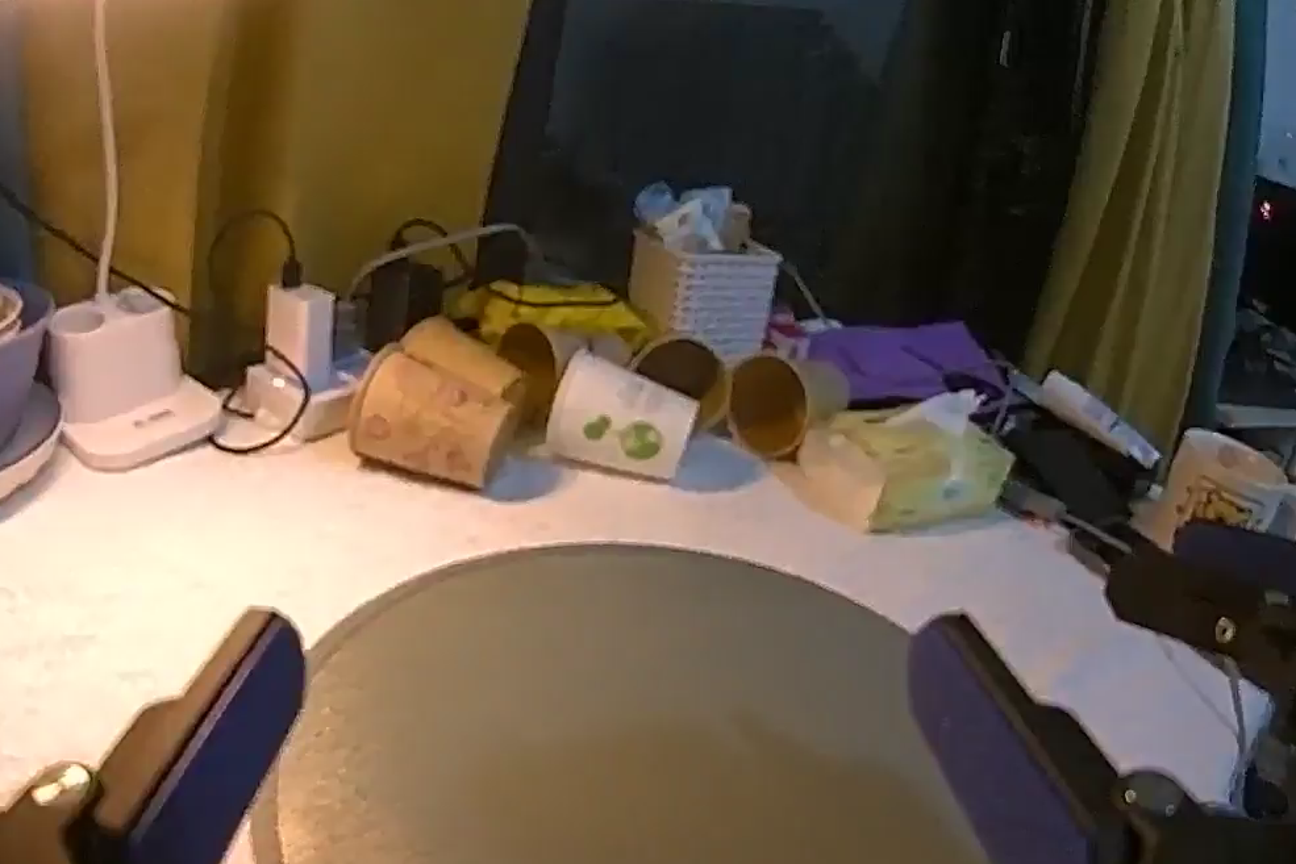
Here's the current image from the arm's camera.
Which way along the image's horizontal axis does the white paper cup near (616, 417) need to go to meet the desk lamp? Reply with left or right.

left

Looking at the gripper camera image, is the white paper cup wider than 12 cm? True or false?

false

